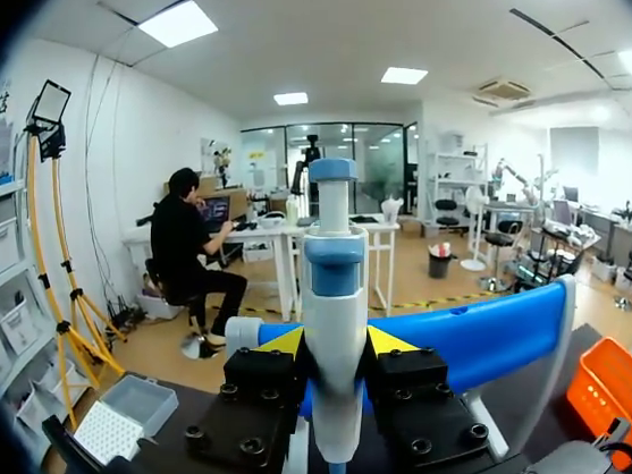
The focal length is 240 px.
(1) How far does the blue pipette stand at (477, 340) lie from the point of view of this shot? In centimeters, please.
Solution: 12.8 cm
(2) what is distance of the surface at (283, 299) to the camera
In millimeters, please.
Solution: 1788 mm
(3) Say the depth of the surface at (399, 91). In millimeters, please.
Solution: 3552 mm
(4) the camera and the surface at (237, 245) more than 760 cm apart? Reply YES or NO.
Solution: NO
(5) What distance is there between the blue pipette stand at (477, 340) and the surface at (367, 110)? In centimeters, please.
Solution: 589.1 cm
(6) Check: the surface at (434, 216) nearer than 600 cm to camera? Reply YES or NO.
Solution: YES
